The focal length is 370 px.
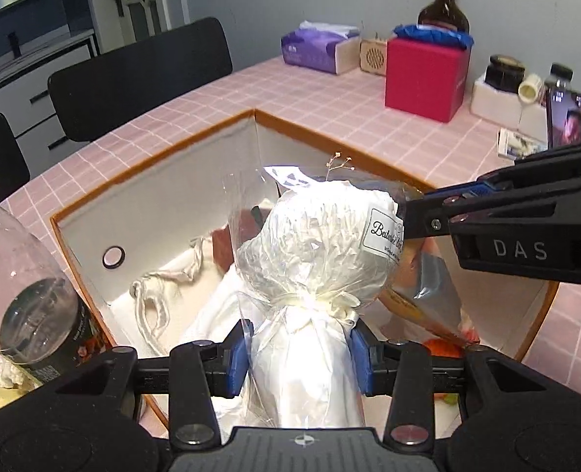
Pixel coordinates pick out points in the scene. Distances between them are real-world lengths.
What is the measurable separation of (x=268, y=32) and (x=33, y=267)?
0.929m

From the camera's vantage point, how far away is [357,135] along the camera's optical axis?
1.682 ft

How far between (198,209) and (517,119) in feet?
1.671

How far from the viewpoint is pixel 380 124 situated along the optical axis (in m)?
0.530

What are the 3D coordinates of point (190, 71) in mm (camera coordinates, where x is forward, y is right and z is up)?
(727, -221, 358)

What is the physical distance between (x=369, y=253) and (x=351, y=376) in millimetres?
46

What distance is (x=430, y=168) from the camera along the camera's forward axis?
441 mm

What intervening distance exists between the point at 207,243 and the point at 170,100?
499 mm

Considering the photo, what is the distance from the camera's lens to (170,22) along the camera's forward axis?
109.2 centimetres

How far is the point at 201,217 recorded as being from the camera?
1.164 feet

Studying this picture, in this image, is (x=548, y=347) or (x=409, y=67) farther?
(x=409, y=67)

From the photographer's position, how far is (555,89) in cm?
32.1

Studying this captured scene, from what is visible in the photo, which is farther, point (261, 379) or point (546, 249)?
point (261, 379)

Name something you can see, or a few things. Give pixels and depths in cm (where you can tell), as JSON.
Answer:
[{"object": "dark bottle", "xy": [442, 1], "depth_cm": 50.7}, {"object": "purple tissue pack", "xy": [316, 45], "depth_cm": 68.0}, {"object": "red box", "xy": [424, 73], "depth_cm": 49.9}, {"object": "phone", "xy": [569, 118], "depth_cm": 32.2}, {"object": "plastic bottle", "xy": [12, 275], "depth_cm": 13.7}, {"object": "white drawstring pouch", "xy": [225, 311]}]

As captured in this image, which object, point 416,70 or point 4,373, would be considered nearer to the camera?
point 4,373

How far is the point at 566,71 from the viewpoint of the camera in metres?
0.406

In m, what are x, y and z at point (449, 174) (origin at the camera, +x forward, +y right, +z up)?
(0.432, 0.201, 0.078)

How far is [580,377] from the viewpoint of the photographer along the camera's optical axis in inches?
8.76
